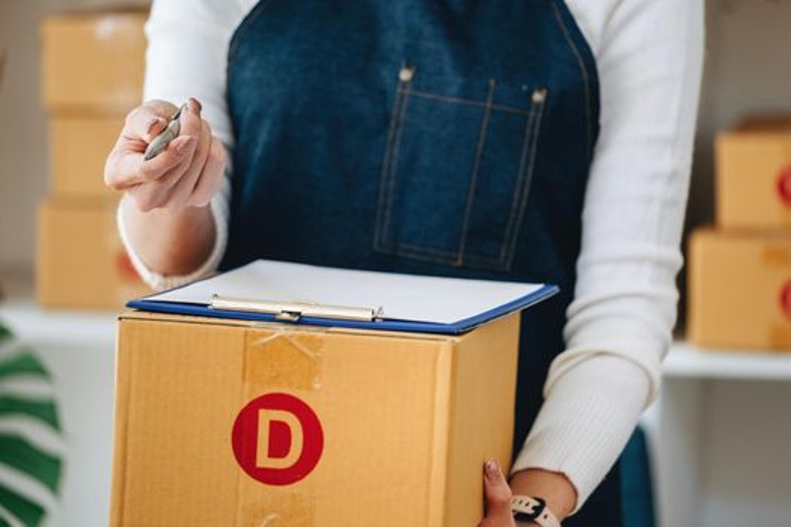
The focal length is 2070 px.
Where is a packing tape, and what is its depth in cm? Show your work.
Pixel: (284, 359)
Opposite edges: (244, 357), (323, 359)
Span in pixels = sqrt((323 - 244)^2 + (359 - 357)^2) = 79 px
Physical span ≈ 5.0 cm
Distance = focal length * physical span / span in pixels = 2070 * 5.0 / 79 = 131.0 cm
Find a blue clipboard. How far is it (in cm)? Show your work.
Pixel: (344, 288)
Opposite edges: (127, 303), (555, 294)
Span in pixels = sqrt((555 - 127)^2 + (303 - 294)^2) = 428 px
Physical span ≈ 28.3 cm
Distance = focal length * physical span / span in pixels = 2070 * 28.3 / 428 = 136.9 cm
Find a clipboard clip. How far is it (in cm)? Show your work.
Pixel: (296, 309)
Opposite edges: (210, 303), (383, 315)
Span in pixels = sqrt((383 - 210)^2 + (315 - 303)^2) = 173 px
Physical span ≈ 11.1 cm
Distance = focal length * physical span / span in pixels = 2070 * 11.1 / 173 = 132.8 cm
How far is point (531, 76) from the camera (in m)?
1.69
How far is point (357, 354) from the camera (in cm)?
129.7
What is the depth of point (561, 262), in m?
1.71
